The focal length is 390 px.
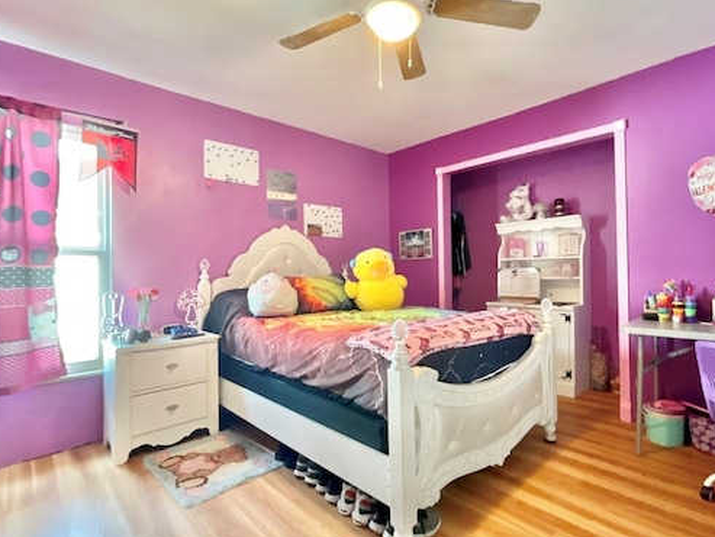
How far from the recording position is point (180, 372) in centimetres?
253

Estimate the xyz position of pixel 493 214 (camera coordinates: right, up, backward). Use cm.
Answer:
(148, 58, -409)

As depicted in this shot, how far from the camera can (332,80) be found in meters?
2.74

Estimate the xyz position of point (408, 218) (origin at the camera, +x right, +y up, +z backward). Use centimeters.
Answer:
(57, 55, -422)

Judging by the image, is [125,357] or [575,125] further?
[575,125]

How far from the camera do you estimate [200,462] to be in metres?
2.30

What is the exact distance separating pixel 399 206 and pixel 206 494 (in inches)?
125

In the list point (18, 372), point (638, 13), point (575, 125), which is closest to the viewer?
point (638, 13)

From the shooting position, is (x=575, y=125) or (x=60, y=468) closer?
(x=60, y=468)

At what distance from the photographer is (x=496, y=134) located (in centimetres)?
341

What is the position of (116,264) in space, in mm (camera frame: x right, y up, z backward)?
(-1576, 25, -2702)

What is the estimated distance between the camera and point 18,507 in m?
1.94

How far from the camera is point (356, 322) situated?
2502 mm

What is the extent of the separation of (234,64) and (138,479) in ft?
8.15

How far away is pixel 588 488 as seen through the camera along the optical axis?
72.8 inches

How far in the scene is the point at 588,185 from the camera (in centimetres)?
341

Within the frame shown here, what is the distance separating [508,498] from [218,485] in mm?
1438

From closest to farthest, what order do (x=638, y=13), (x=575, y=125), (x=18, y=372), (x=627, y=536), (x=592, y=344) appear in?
(x=627, y=536), (x=638, y=13), (x=18, y=372), (x=575, y=125), (x=592, y=344)

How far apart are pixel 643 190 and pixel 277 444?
2953 millimetres

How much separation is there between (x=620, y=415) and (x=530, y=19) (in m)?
2.62

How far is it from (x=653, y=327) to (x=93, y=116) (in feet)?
11.9

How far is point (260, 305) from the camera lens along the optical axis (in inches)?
110

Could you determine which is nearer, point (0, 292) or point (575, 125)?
point (0, 292)
